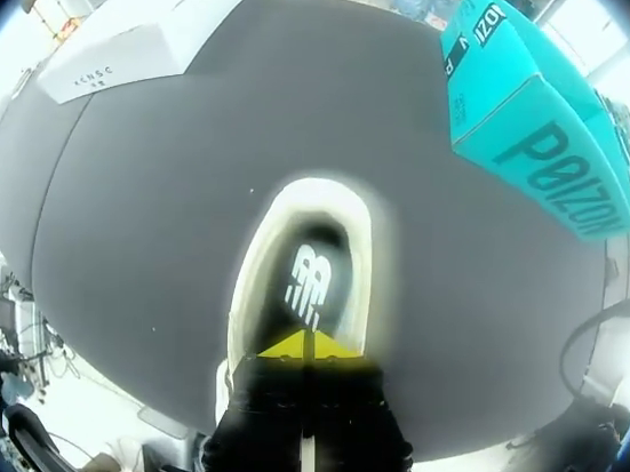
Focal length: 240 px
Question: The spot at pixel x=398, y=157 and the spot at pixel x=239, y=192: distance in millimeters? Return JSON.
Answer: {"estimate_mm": 165}

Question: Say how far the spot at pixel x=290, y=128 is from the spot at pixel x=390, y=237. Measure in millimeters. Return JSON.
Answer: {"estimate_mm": 148}

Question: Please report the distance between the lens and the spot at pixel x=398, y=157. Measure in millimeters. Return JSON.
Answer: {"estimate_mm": 235}

